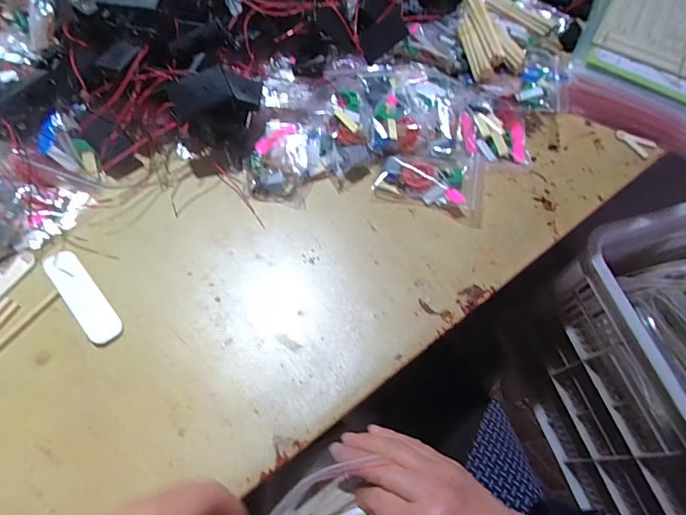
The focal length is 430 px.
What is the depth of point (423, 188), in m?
0.45
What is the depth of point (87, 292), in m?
0.39
